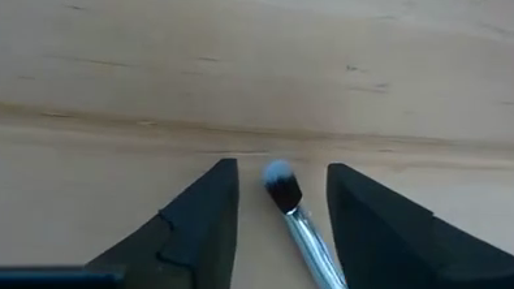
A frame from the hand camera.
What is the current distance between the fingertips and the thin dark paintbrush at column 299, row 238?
roughly 1.6 cm
